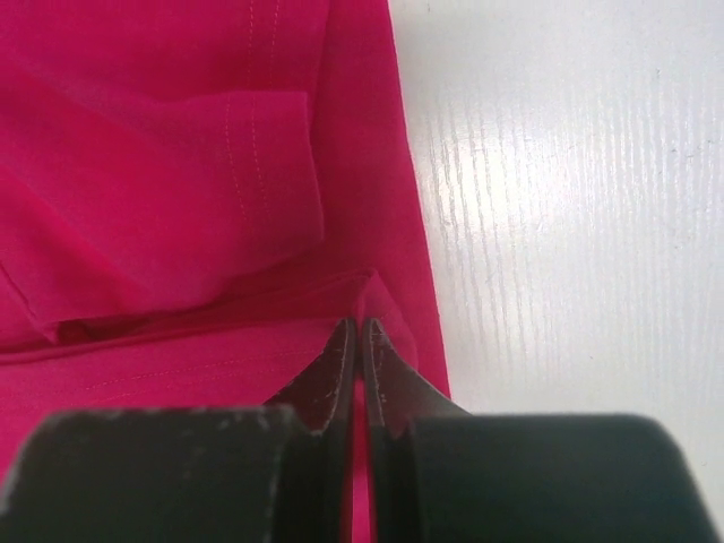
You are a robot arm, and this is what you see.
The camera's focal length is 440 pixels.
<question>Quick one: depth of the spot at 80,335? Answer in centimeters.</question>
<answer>16.7 centimeters</answer>
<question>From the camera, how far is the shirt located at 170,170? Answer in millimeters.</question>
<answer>148 millimeters</answer>
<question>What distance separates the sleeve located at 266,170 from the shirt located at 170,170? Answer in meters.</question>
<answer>0.032 meters</answer>
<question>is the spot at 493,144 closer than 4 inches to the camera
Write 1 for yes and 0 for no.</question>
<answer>0</answer>
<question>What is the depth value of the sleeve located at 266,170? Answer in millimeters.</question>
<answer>147 millimeters</answer>
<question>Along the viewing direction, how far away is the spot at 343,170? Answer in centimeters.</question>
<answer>15.6 centimeters</answer>
